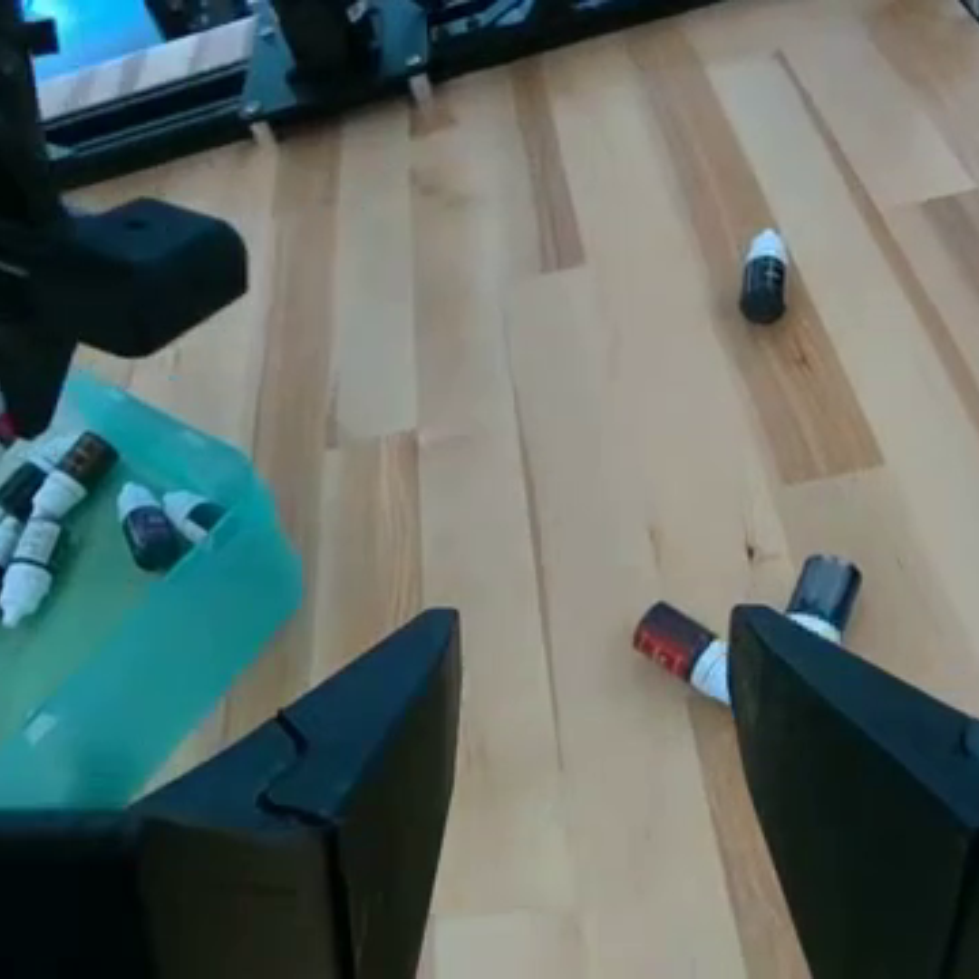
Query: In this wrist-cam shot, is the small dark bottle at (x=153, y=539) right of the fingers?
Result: no
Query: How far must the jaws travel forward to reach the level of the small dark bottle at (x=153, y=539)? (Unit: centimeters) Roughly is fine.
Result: 24 cm
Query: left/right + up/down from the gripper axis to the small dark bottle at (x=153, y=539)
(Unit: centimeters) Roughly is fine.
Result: 16 cm to the left, 8 cm down
